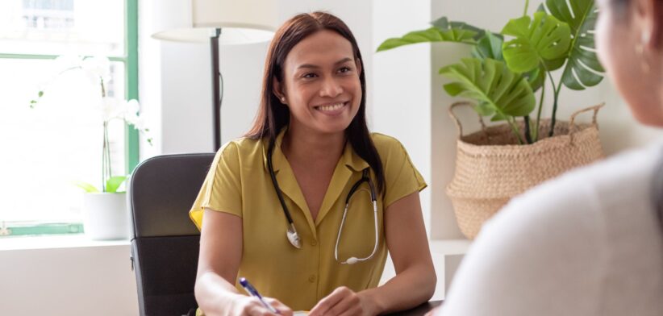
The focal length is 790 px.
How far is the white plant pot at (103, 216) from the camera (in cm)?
299.2
